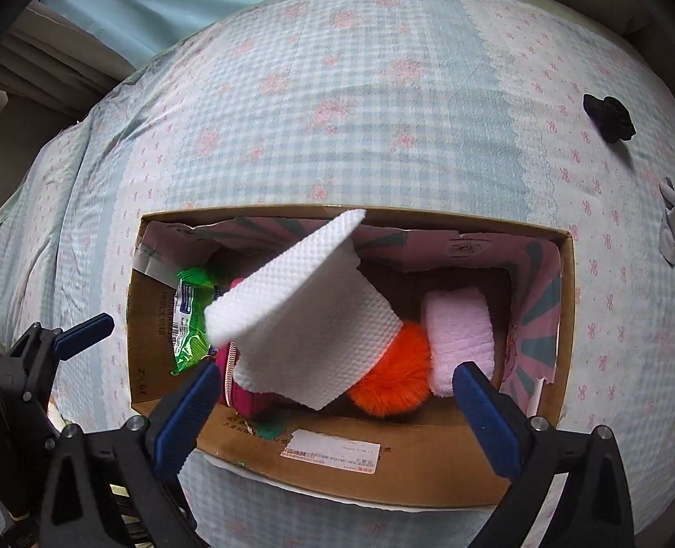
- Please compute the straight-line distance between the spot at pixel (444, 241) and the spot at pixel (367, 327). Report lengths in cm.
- Approximately 7.3 cm.
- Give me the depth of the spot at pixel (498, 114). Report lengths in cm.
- Somewhere near 21.7 cm.
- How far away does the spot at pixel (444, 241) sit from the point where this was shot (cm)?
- Estimated at 15.2 cm.
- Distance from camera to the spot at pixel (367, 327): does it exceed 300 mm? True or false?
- False.
